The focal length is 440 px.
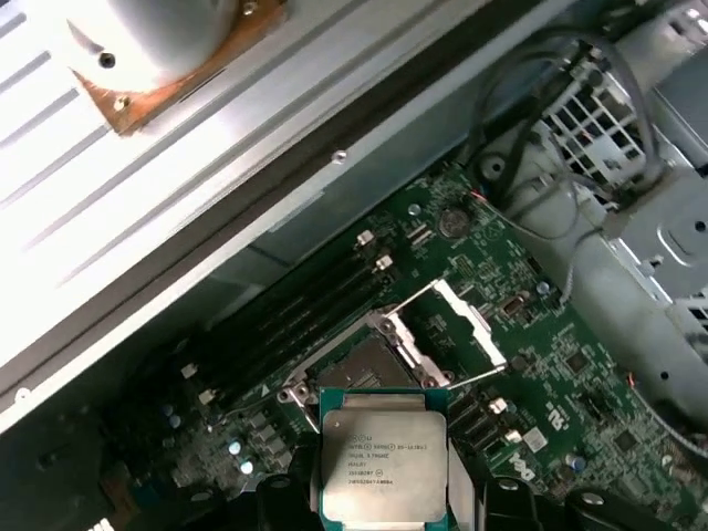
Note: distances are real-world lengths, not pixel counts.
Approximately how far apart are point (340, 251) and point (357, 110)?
0.501ft

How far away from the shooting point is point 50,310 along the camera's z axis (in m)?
0.324

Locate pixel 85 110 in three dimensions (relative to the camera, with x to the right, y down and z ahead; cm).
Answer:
(-21.1, -12.6, 34.0)

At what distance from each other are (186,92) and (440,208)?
0.700 feet

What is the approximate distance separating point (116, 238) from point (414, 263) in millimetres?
224

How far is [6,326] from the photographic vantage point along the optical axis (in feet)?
1.062

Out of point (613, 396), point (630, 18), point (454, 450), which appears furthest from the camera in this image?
point (613, 396)

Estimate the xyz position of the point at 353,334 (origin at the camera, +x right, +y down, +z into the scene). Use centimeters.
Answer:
(-0.1, 4.3, 29.4)

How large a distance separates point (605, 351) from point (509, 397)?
7.1 cm

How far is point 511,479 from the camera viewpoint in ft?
0.360

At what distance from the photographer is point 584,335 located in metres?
0.290

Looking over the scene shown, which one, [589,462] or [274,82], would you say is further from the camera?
[274,82]

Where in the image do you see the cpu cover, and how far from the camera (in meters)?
(448, 330), 0.293 meters

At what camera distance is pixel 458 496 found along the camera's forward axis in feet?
0.417

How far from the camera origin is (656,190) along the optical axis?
0.727ft

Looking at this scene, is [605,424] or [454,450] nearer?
[454,450]

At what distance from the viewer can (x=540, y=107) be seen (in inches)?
12.10

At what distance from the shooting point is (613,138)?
0.251 metres
